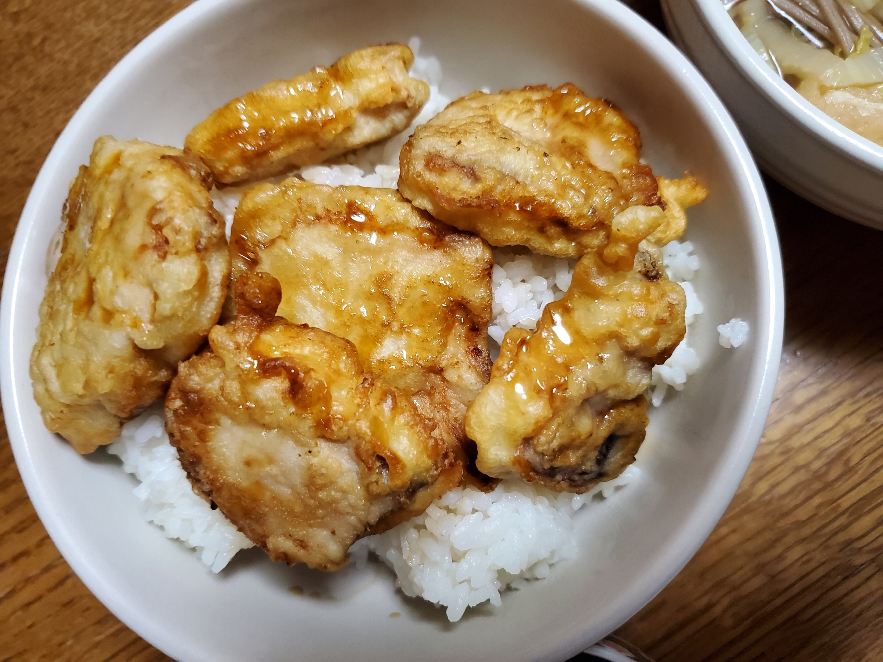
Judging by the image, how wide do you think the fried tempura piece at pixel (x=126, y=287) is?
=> About 0.037 metres.
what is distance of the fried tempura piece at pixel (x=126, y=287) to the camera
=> About 0.158 metres.
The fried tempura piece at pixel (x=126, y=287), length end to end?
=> About 0.068 metres.
